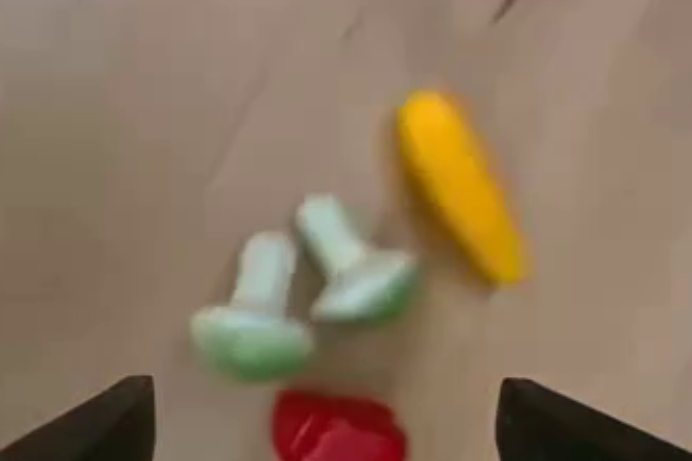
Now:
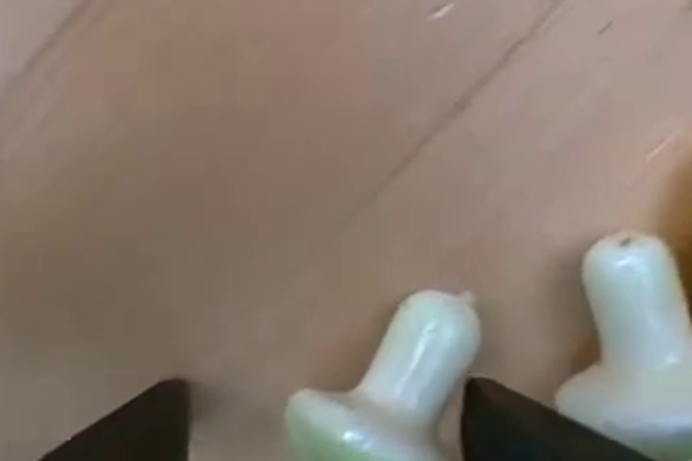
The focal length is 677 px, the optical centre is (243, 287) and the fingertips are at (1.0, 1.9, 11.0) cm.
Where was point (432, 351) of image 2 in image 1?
[269, 263]
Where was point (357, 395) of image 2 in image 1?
[232, 302]
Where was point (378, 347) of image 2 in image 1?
[241, 276]
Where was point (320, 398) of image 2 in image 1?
[209, 306]
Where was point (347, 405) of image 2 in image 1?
[225, 304]
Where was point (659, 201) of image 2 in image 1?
[379, 149]
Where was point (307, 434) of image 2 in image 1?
[207, 335]
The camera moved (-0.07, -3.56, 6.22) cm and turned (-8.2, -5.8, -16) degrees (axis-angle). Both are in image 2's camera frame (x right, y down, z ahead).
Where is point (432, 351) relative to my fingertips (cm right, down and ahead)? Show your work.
Match in image 1: (269, 263)
Lens distortion: small
Without the rotation = (269, 263) rotated by (8.2, 5.8, 16) degrees = (358, 183)
Parallax in y = 183 - 351 = -168 px
Pixels from centre = 183 - 287 = -104 px
Depth = (focal length * move down - pixels from centre * move ahead) / parallax = (677 * (-3.56) - (-104) * 6.22) / (-168) = (-2410.12 - (-646.88)) / (-168) = -1763.24 / (-168) = 10.5 cm
Right of the camera = (x - centre x) * depth / focal length = (432 - 243) * 10.5 / 677 = 2.9 cm
Down from the camera = (y - centre y) * depth / focal length = (351 - 287) * 10.5 / 677 = 1.0 cm
Offset = (right, down, depth) - fingertips = (2.9, 1.0, 10.5) - (1.0, 1.9, 11.0) = (1.9, -0.9, -0.5) cm
Between the fingers? maybe
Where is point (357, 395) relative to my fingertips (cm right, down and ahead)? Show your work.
Match in image 1: (232, 302)
Lens distortion: small
Without the rotation = (232, 302) rotated by (8.2, 5.8, 16) degrees = (310, 212)
Parallax in y = 212 - 395 = -183 px
Pixels from centre = 212 - 287 = -75 px
Depth = (focal length * move down - pixels from centre * move ahead) / parallax = (677 * (-3.56) - (-75) * 6.22) / (-183) = (-2410.12 - (-466.5)) / (-183) = -1943.62 / (-183) = 10.6 cm
Right of the camera = (x - centre x) * depth / focal length = (357 - 243) * 10.6 / 677 = 1.8 cm
Down from the camera = (y - centre y) * depth / focal length = (395 - 287) * 10.6 / 677 = 1.7 cm
Offset = (right, down, depth) - fingertips = (1.8, 1.7, 10.6) - (1.0, 1.9, 11.0) = (0.8, -0.2, -0.4) cm
Between the fingers? yes
